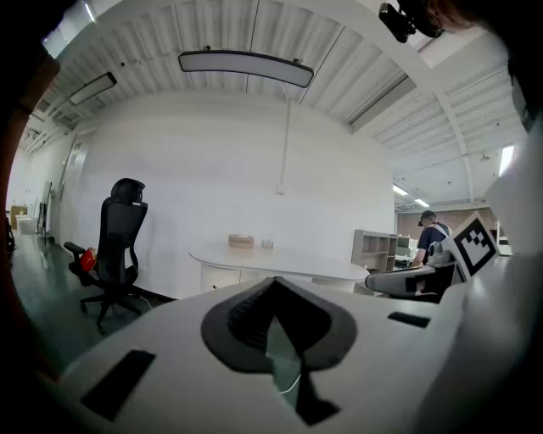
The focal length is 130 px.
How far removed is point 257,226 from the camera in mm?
1157

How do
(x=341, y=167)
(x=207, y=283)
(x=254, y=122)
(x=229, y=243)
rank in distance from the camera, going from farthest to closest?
(x=341, y=167) → (x=254, y=122) → (x=229, y=243) → (x=207, y=283)

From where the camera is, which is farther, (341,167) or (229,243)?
(341,167)

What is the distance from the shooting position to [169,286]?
95.9cm

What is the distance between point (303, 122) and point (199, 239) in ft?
5.552

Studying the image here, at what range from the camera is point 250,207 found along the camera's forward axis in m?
1.149

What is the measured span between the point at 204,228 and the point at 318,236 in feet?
3.675

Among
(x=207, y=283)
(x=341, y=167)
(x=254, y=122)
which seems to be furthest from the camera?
(x=341, y=167)

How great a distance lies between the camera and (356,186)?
142.4cm

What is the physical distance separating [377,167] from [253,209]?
1.958 m

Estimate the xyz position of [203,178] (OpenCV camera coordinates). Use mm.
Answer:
(-631, -357, 1065)

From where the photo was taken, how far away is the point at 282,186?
1.204 m

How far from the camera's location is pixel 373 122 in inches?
46.62

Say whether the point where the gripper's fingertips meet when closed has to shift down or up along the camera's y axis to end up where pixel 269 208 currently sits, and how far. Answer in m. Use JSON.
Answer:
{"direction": "up", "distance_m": 0.131}

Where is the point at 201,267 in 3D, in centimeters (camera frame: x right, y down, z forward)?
(-43.6, 31.2, 70.4)

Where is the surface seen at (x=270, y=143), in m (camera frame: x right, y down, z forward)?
(-0.018, -0.756, 1.204)

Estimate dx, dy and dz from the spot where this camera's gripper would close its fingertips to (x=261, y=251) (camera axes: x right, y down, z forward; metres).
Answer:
(-0.090, 0.221, 0.890)

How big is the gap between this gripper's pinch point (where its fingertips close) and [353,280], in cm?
68.2

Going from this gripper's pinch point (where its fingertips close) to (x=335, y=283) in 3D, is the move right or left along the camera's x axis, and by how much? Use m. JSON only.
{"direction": "right", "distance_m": 0.350}

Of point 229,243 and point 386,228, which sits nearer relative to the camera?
point 229,243

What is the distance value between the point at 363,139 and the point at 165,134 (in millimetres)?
2575

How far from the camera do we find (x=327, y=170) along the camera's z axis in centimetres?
133.5

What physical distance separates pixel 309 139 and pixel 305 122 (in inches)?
9.72

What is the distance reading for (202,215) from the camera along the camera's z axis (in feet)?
3.474

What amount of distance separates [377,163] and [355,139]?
52.8cm

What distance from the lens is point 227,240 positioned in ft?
3.608

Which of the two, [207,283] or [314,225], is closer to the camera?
[207,283]
